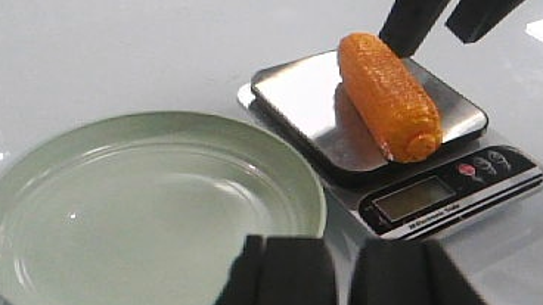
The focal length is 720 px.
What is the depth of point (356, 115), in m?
0.511
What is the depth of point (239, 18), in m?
0.703
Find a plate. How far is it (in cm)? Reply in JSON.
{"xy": [112, 233], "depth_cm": 43.6}
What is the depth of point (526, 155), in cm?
51.8
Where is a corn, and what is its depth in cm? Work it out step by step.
Pixel: (391, 100)
Edges: (360, 112), (415, 79)
Size in the image = sqrt((415 - 360)**2 + (112 - 79)**2) = 64 px
Actual size ~ 4.3 cm
Depth = focal length * actual size / size in the image = 720 * 4.3 / 64 = 48.4 cm
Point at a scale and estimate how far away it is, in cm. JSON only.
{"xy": [400, 201], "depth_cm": 46.2}
